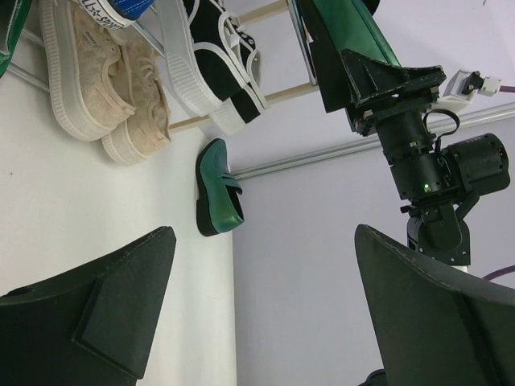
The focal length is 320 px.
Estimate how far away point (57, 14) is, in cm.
40.2
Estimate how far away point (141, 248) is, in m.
0.112
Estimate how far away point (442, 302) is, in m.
0.075
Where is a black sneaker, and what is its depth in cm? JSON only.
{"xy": [208, 72], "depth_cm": 36.2}
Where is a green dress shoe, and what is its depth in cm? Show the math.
Position in the image: (219, 208)
Endpoints: (199, 188), (239, 185)
Apparent size = √((239 - 199)² + (188 - 185)²) = 40 px
Real size ≈ 10.3 cm
Depth = focal length · real size / apparent size = 320 · 10.3 / 40 = 82.4 cm
